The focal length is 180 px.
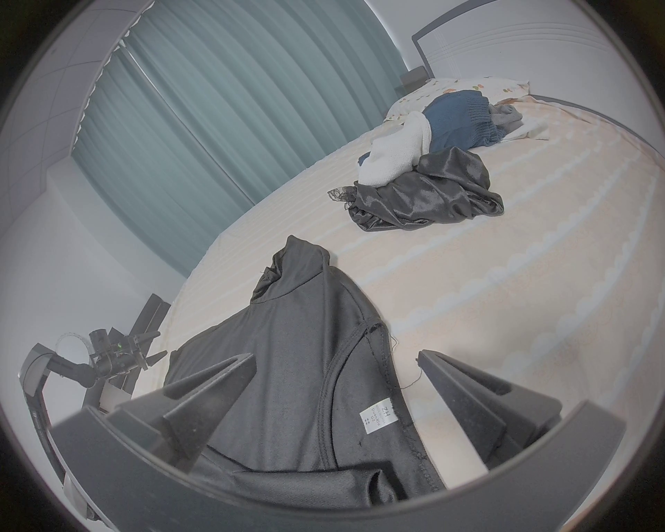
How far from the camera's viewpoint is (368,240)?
0.892 ft

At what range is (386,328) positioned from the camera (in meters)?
0.164

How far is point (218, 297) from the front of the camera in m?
0.470

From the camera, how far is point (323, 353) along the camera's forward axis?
182mm

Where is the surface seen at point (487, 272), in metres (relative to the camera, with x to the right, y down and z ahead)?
(0.152, 0.006, 0.144)

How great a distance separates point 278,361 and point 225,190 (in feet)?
5.768

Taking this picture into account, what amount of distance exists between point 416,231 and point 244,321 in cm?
32.2

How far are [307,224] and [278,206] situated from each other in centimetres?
42.3

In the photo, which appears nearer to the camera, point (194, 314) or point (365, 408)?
point (365, 408)

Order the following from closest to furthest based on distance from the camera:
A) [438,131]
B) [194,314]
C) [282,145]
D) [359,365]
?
[359,365] < [438,131] < [194,314] < [282,145]

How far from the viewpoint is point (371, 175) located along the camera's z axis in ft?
0.928

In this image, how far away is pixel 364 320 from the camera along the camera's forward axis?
182 millimetres

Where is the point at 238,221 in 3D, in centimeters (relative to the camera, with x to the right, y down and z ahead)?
(-69.9, -33.5, 123.3)

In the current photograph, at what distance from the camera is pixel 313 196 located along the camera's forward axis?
0.572 meters

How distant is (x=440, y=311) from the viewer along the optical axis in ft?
0.493

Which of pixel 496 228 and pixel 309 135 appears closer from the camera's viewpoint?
pixel 496 228

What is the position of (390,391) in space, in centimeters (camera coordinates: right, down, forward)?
(4.8, 10.3, 12.7)

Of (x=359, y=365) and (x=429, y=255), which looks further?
(x=429, y=255)

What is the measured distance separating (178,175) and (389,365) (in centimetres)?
211.5

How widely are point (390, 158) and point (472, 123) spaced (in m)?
0.204

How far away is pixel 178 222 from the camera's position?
62.14 inches

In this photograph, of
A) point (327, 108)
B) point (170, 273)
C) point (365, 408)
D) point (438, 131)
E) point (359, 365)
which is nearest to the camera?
point (365, 408)

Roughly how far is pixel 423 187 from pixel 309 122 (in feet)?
4.661
